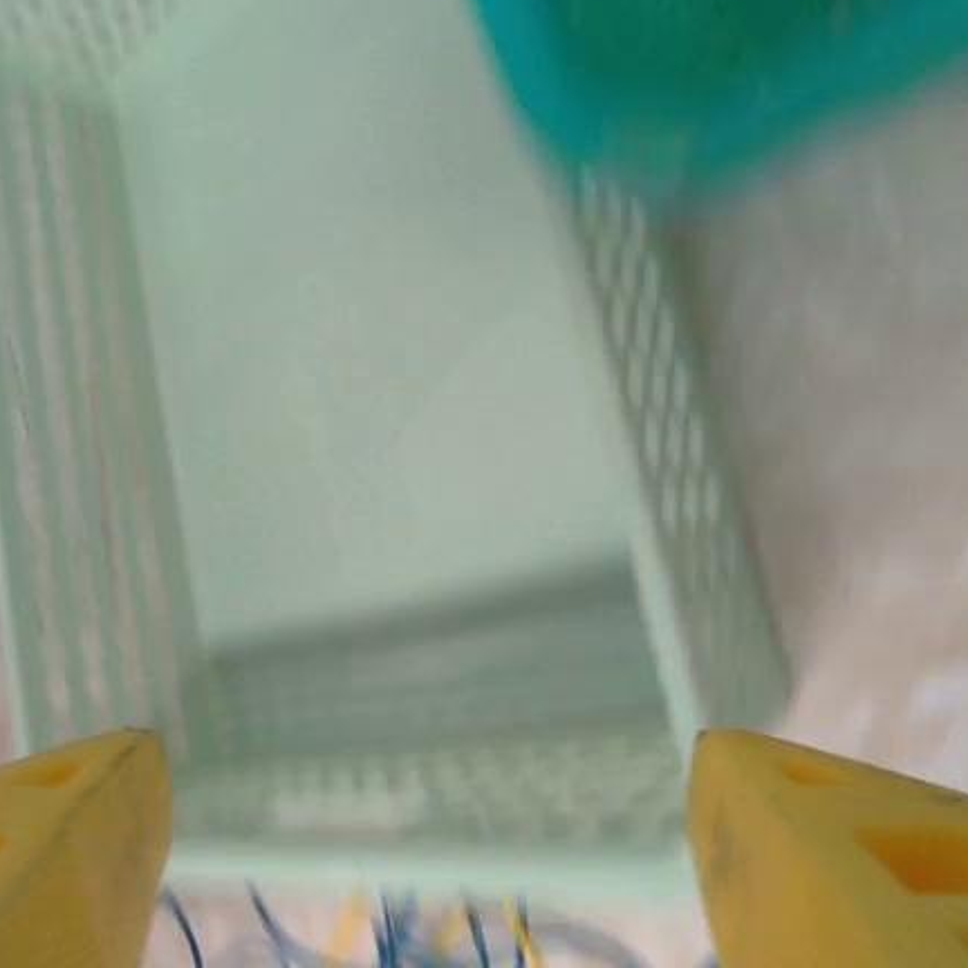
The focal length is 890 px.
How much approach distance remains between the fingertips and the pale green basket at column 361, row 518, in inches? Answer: 8.1 in
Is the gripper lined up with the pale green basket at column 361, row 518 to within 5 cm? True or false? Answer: False
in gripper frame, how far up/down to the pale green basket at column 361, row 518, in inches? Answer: 3.6 in down
